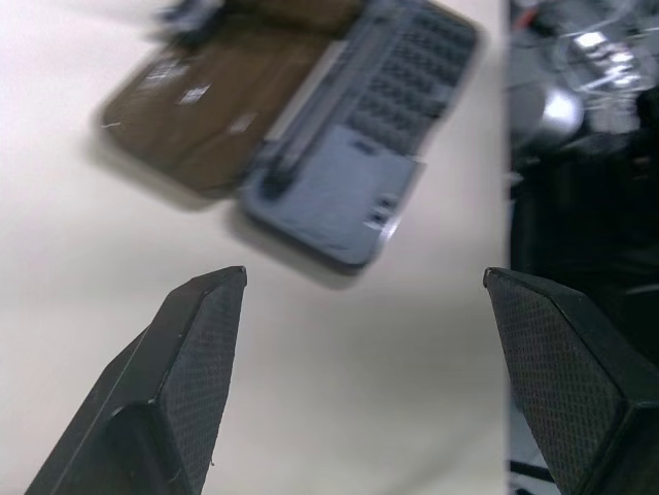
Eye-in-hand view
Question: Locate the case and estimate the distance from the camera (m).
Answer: (350, 175), 0.23 m

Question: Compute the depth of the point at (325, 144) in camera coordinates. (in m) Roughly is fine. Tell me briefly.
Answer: The point at (325, 144) sits about 0.24 m away.

